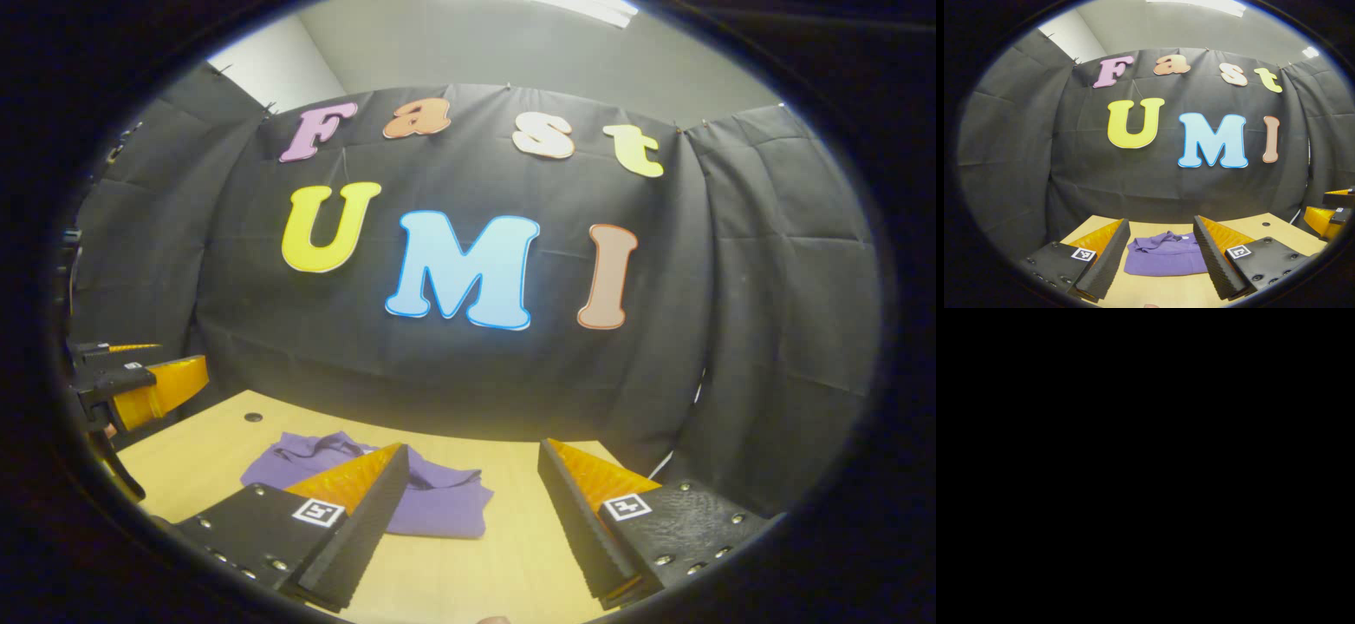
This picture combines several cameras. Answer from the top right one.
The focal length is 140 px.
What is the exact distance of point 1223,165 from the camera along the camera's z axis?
2.215 ft

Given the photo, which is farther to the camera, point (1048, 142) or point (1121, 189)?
point (1048, 142)

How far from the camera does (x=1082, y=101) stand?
91.3 cm

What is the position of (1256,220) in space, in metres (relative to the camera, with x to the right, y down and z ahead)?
(0.666, 0.482, 0.562)

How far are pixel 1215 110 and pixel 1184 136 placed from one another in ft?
0.883

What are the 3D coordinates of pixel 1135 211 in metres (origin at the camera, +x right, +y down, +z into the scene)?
(-0.096, 0.397, 0.772)

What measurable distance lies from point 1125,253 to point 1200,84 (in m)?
1.120

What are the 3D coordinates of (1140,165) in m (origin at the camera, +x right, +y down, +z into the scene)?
(-0.051, 0.071, 0.779)

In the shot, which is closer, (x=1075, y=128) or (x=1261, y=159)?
(x=1261, y=159)

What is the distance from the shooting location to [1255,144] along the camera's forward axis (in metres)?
0.641

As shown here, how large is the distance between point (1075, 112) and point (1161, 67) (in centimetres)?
75.1

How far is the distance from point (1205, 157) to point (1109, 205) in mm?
680

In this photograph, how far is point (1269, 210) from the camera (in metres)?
0.610

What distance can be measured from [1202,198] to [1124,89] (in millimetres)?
953

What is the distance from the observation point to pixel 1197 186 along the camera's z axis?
0.708 meters

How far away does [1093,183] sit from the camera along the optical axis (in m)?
0.836

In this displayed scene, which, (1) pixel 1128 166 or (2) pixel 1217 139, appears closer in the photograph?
(2) pixel 1217 139

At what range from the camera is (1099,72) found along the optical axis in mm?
925

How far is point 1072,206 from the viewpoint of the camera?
0.875 m

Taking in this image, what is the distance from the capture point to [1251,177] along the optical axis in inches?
25.33

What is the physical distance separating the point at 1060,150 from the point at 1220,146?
111.0 cm
